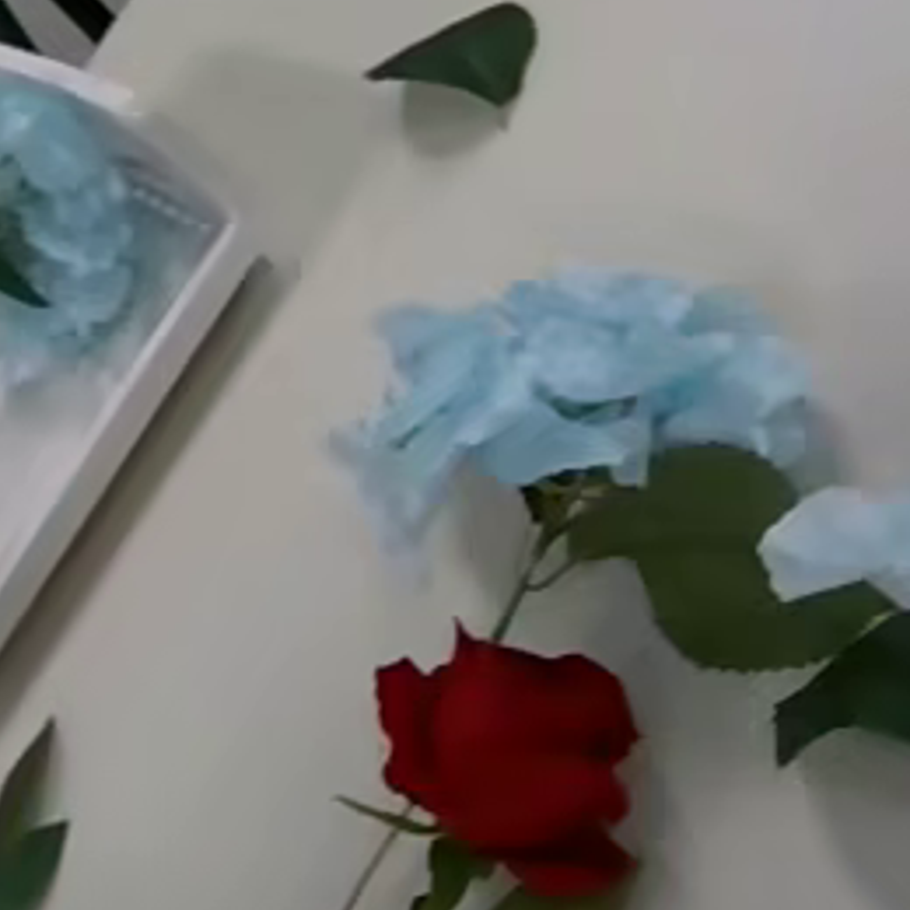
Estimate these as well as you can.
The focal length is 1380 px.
For my lab report, what is the width of the red flower located at [516, 761]? Tell me briefly. Answer: 69 mm
What is the distance between the camera and the red flower located at [516, 761]? Tell me briefly. Answer: It's roughly 410 mm from the lens.
